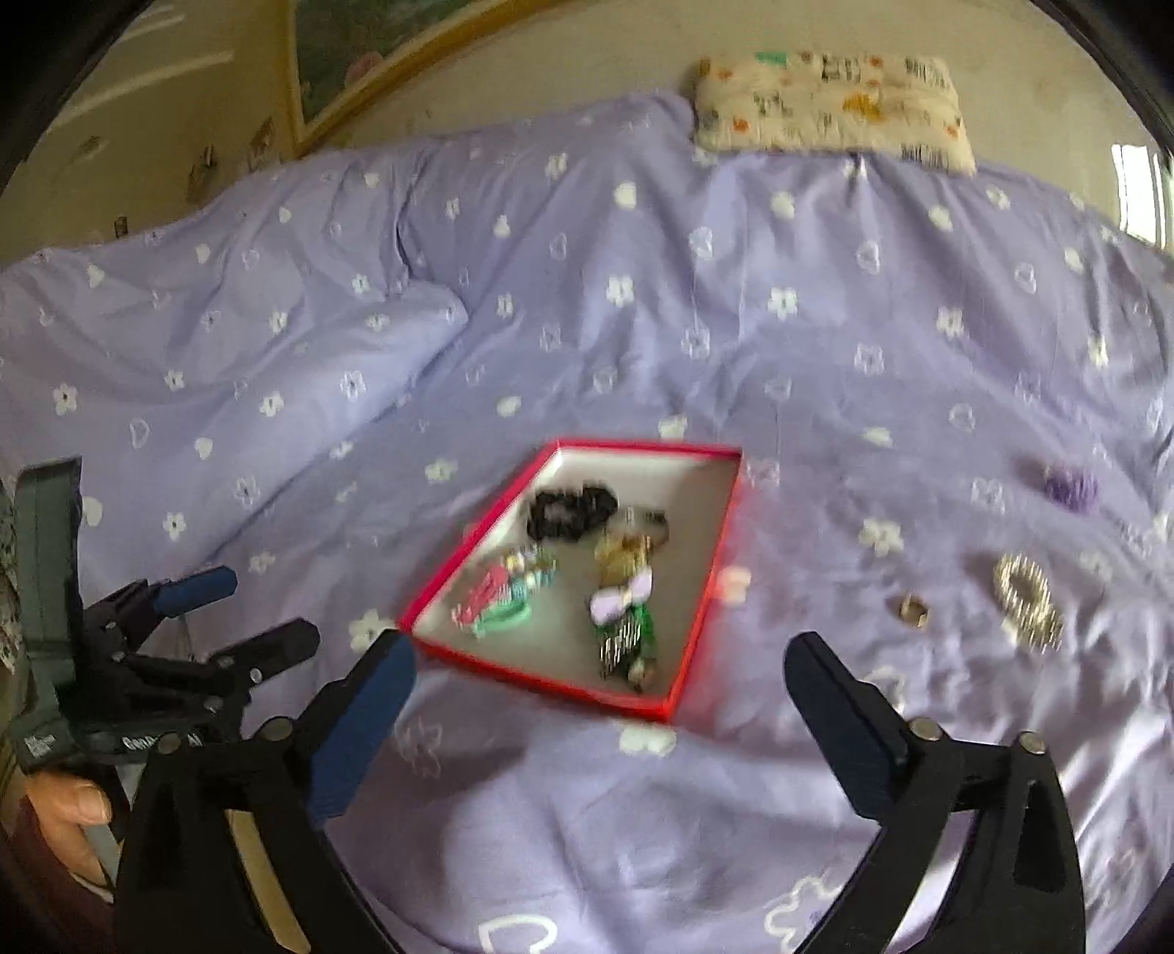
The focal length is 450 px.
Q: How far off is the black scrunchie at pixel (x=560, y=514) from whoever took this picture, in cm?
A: Estimated at 42.6 centimeters.
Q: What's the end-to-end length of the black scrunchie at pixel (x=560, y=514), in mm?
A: Somewhere around 84 millimeters.
